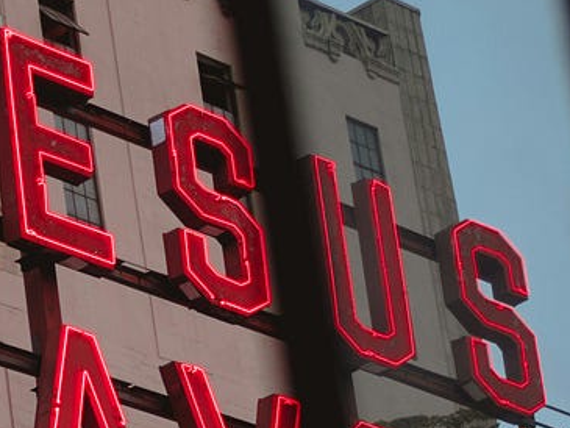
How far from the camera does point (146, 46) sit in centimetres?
3536

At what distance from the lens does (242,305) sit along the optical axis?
76.9ft

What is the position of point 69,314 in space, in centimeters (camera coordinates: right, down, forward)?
(-205, 96, 3135)

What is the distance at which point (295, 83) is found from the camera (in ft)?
123

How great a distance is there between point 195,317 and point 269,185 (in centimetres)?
767

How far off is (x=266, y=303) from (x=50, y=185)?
31.5 ft

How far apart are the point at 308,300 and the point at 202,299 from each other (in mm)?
1138

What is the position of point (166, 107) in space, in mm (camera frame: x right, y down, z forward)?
(-1251, -1127, 34693)

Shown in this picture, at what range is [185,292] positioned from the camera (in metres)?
23.2

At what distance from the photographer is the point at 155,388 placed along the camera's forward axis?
3212 cm

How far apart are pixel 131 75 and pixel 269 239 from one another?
31.6ft

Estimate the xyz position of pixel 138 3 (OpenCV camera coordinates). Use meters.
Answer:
(-1.59, -2.28, 35.70)

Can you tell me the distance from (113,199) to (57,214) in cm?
1059

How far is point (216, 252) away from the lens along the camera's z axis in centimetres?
3555

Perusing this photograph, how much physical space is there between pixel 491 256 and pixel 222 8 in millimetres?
10633

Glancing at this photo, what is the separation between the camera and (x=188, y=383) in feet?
75.9

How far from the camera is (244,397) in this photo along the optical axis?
32886 millimetres

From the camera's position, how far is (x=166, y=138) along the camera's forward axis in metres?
24.1
